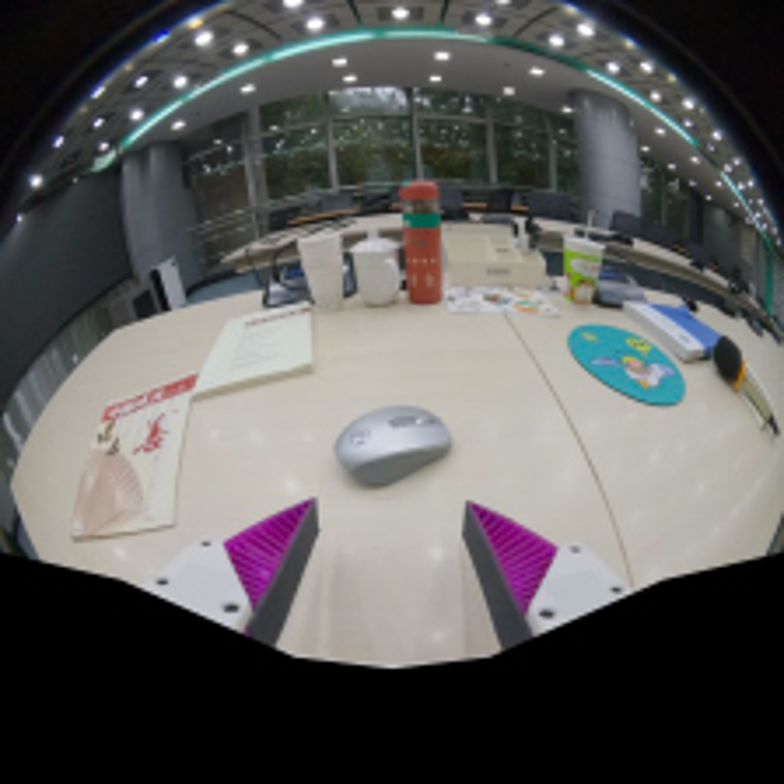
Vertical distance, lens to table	20.9 cm.
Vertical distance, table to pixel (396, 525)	0.0 cm.
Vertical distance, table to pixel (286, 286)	3.7 cm.
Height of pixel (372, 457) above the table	2.9 cm.
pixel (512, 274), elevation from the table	3.0 cm.
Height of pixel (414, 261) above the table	8.0 cm.
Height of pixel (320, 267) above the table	8.8 cm.
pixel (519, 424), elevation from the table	0.0 cm.
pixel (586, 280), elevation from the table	6.4 cm.
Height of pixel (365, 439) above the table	3.2 cm.
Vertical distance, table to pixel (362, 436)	3.3 cm.
